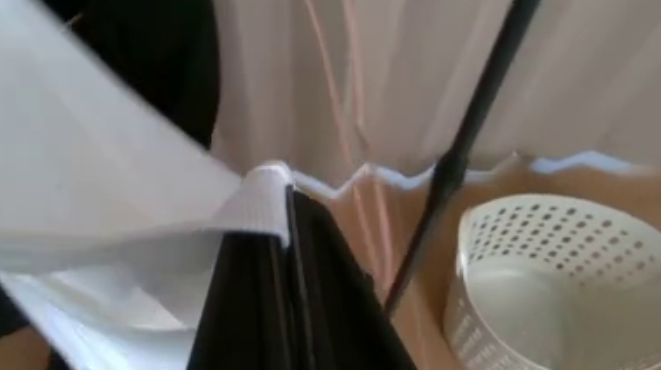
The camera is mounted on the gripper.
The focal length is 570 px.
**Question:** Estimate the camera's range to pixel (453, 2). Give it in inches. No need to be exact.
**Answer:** 44 in

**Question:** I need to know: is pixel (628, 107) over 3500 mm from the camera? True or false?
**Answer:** False

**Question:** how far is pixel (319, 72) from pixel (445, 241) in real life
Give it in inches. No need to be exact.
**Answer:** 23 in

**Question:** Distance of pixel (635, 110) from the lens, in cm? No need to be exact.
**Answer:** 145 cm

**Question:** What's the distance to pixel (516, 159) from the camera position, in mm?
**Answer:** 1615 mm

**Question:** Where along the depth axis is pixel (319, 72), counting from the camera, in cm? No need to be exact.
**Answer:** 122 cm

